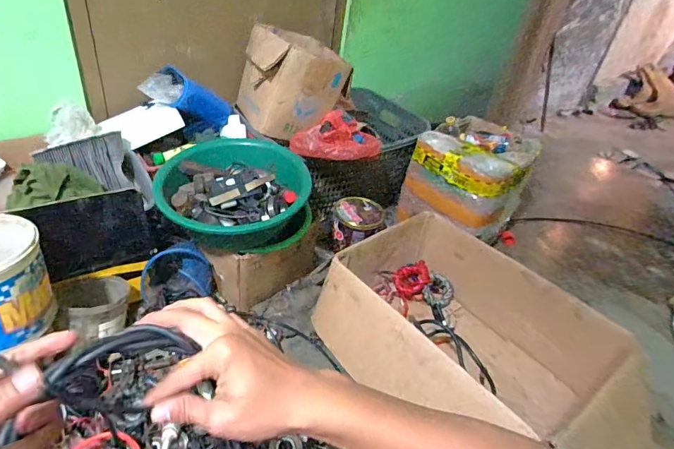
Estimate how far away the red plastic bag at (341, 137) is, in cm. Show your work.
Opposite edges: (289, 143), (382, 143)
Actual span ~ 24.5 cm
Span in the image = 382 - 289 = 93 px
Focal length ~ 400 px
Distance = focal length * actual span / span in the image = 400 * 24.5 / 93 = 105.4 cm
